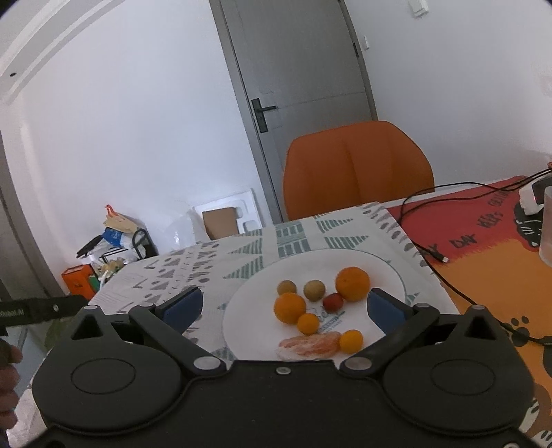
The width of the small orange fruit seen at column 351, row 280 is 1.6 inches.
